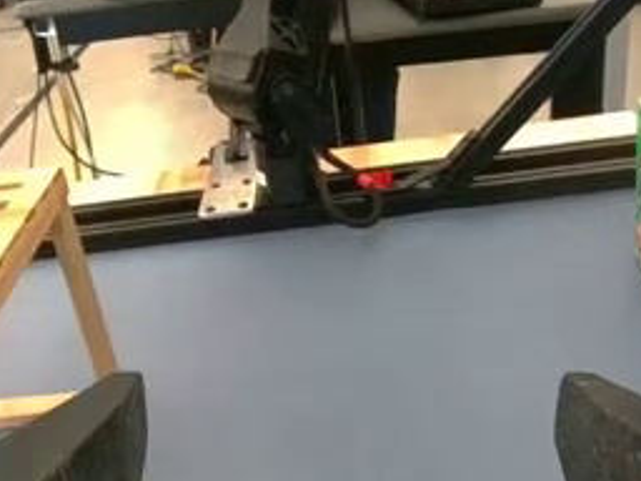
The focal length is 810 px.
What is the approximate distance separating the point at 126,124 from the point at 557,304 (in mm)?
3011

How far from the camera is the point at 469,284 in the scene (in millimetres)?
600

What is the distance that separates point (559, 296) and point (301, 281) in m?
0.190

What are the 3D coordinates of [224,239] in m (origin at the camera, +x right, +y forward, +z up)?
(-0.086, 0.712, 0.001)

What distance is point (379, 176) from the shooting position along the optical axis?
743mm

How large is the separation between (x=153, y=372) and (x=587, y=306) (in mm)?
298

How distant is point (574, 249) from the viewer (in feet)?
2.056

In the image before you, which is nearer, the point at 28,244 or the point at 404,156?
the point at 28,244

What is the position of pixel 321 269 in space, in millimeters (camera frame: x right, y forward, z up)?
(0, 643, -23)

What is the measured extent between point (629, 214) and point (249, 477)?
392mm

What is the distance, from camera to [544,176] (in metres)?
0.708

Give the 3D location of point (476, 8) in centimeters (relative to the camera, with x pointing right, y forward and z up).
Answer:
(20.0, 106.3, 29.7)

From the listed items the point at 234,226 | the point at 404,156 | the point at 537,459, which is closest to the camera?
the point at 537,459

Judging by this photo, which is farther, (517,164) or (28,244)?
(517,164)

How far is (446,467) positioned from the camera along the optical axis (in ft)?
1.441

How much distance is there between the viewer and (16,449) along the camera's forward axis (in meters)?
0.078

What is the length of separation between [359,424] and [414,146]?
39.2 centimetres

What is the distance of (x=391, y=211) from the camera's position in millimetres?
714

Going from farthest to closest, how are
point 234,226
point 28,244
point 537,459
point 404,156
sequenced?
point 404,156, point 234,226, point 537,459, point 28,244

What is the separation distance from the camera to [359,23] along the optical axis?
1.110 meters

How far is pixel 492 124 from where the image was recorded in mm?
696

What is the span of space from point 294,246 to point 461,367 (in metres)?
0.214
